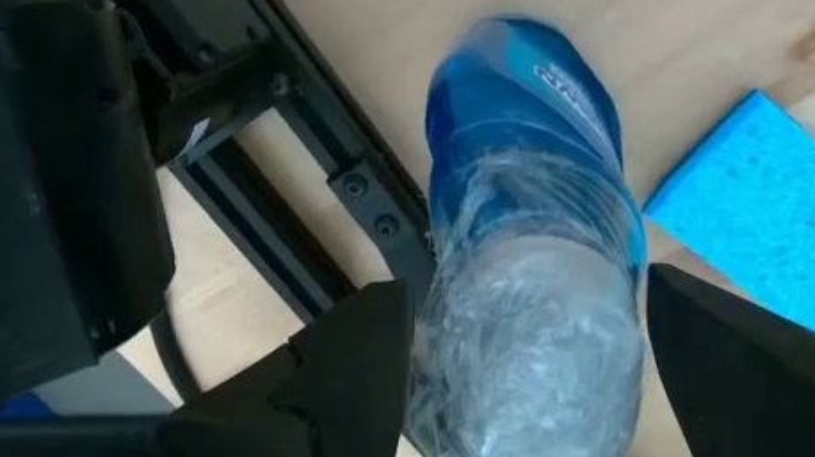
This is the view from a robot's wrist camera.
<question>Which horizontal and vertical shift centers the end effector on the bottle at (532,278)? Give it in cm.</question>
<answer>Right by 0.1 cm / up by 0.6 cm.</answer>
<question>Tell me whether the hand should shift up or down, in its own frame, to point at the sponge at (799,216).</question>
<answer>Down.</answer>
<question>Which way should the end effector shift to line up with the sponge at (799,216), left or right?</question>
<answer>Right.</answer>
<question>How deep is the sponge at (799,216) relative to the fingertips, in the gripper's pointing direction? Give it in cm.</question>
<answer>About 10.5 cm.</answer>
